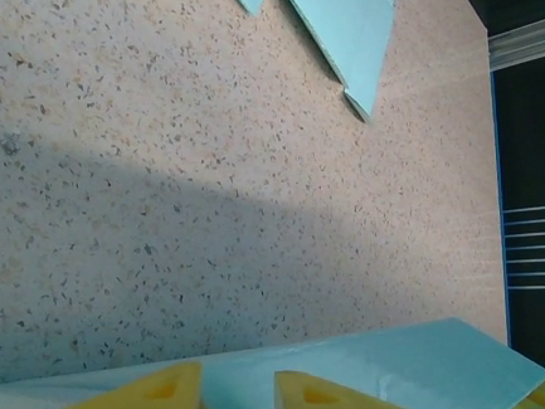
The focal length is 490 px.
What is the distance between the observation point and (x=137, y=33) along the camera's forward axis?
0.227 m

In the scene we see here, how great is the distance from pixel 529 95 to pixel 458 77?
0.211 meters

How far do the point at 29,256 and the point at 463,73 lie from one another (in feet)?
1.981

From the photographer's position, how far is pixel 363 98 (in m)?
0.398

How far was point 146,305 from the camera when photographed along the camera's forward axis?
0.690 ft

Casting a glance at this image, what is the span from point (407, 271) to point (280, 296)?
182 millimetres

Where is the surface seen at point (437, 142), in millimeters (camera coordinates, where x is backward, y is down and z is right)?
(-531, -65, 172)

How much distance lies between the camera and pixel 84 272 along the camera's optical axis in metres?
0.189

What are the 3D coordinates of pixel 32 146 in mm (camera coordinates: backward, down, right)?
(-179, -22, -91)

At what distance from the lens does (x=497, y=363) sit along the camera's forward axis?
179 millimetres

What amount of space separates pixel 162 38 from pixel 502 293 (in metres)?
0.578

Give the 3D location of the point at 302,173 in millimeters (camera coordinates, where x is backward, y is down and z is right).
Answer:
(-322, -20, 19)

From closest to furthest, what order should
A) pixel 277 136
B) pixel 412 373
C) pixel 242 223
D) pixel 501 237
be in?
pixel 412 373 → pixel 242 223 → pixel 277 136 → pixel 501 237

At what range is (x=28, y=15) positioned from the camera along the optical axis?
0.184 m

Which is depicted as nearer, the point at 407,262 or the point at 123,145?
the point at 123,145

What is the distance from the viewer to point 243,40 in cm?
29.0

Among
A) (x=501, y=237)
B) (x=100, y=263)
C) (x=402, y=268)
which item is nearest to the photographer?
(x=100, y=263)

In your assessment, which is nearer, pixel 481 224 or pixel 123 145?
pixel 123 145

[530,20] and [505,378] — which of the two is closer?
[505,378]

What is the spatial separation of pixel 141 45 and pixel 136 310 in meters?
0.122

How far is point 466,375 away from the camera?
16.2cm

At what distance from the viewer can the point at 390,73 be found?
45.8 centimetres

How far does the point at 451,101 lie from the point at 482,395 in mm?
490
